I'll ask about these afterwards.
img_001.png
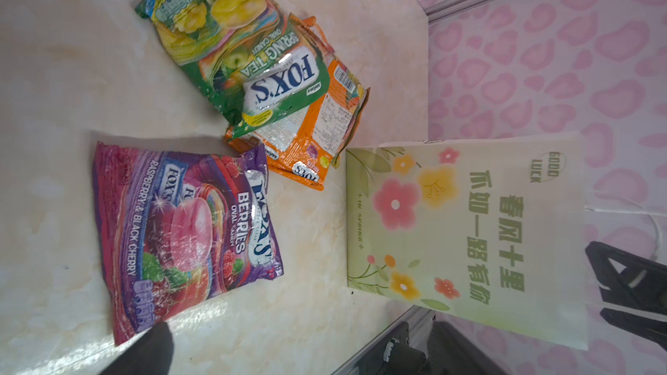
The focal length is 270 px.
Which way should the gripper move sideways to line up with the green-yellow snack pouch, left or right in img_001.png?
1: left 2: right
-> 1
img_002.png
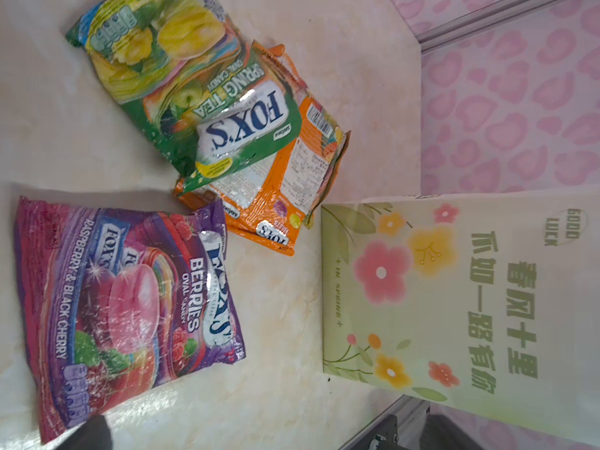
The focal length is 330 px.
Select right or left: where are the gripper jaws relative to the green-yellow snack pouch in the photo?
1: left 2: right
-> 2
